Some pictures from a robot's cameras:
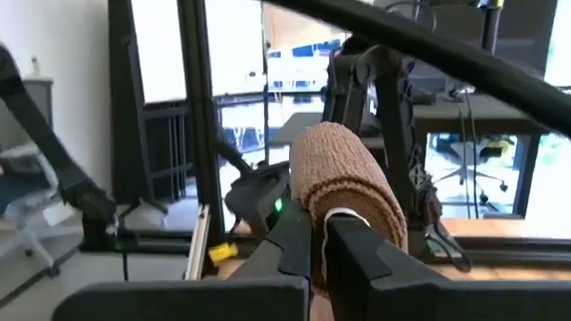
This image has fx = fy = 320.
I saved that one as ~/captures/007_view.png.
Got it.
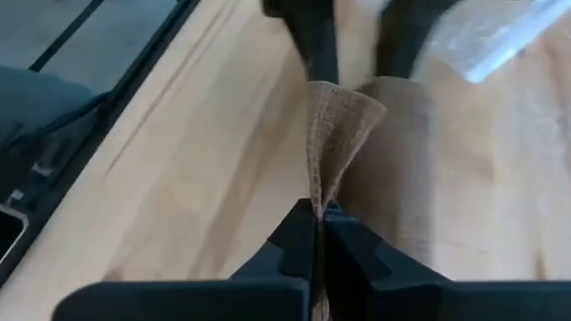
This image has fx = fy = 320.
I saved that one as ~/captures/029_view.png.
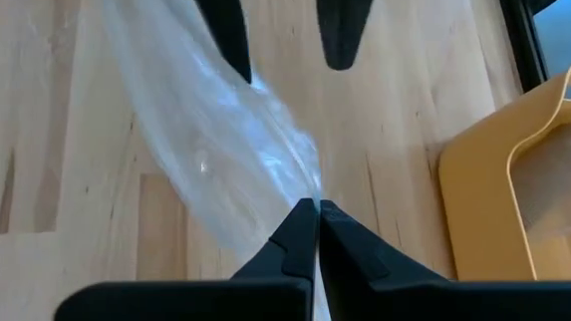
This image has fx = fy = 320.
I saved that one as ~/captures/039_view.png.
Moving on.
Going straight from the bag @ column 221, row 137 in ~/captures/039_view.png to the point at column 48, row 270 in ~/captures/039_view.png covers 12.9 cm.
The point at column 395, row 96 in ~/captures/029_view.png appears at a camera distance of 13.6 cm.
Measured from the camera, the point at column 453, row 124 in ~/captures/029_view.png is 17.7 cm away.
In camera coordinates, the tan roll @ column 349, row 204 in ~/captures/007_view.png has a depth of 9.7 cm.
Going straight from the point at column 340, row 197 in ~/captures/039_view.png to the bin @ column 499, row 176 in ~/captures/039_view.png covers 11.3 cm.
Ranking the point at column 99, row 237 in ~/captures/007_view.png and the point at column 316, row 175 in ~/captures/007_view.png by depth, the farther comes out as the point at column 99, row 237 in ~/captures/007_view.png.
